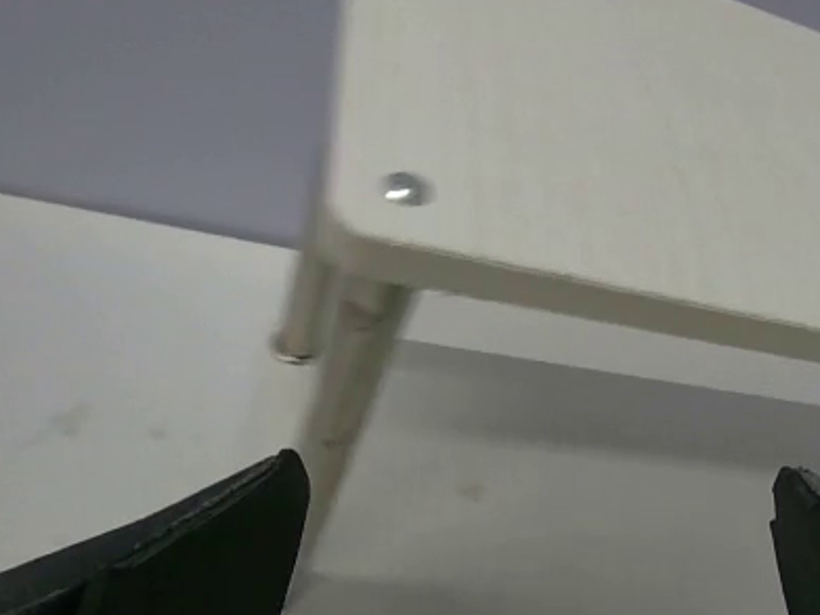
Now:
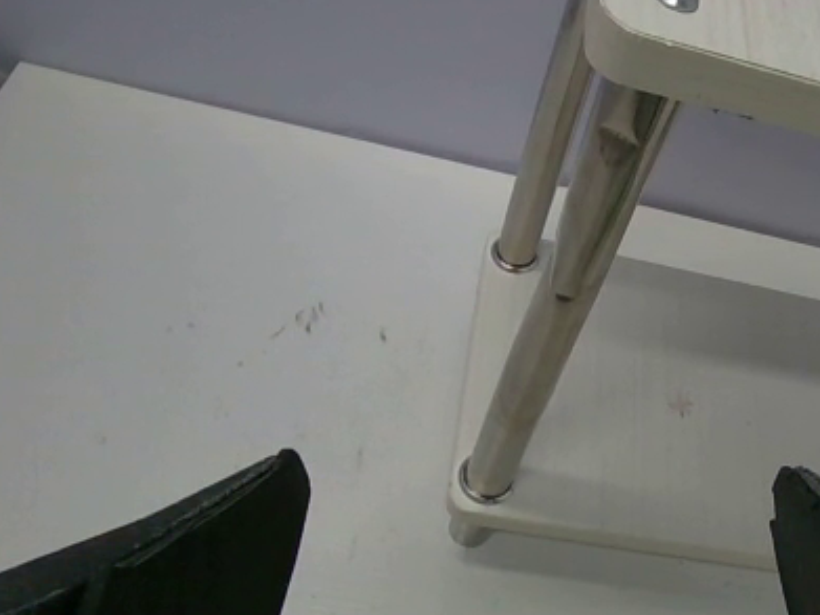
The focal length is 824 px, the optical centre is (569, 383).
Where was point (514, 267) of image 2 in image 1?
[294, 358]
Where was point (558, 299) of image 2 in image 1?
[324, 442]
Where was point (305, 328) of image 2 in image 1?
[66, 433]
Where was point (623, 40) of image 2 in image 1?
[355, 241]
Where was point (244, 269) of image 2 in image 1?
out of view
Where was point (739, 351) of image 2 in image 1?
[527, 430]
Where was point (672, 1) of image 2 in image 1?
[403, 193]
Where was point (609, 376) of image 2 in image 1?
[398, 468]
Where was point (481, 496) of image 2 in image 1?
hidden
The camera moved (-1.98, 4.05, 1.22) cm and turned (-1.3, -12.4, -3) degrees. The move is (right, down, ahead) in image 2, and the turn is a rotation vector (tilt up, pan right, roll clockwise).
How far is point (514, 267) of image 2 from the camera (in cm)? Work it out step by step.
Match in image 1: (294, 358)
Lens distortion: small
With the camera's turn undone = (294, 358) rotated by (1.3, 12.4, 3) degrees = (483, 332)
Shift in y = 332 - 267 = 65 px
Pixels from centre = 332 - 383 = -51 px
Depth = (focal length × move down - pixels from centre × move ahead) / shift = (824 × 4.05 - (-51) × 1.22) / 65 = (3337.2 - (-62.22)) / 65 = 3399.42 / 65 = 52.3 cm
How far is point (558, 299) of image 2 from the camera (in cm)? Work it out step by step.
Match in image 1: (324, 442)
Lens distortion: small
With the camera's turn undone = (324, 442) rotated by (1.3, 12.4, 3) degrees = (507, 413)
Shift in y = 413 - 299 = 114 px
Pixels from centre = 413 - 383 = 30 px
Depth = (focal length × move down - pixels from centre × move ahead) / shift = (824 × 4.05 - 30 × 1.22) / 114 = (3337.2 - 36.6) / 114 = 3300.6 / 114 = 29.0 cm
